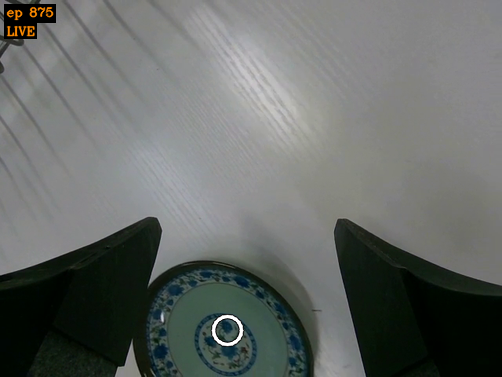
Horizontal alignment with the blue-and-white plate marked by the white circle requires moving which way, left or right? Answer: Left
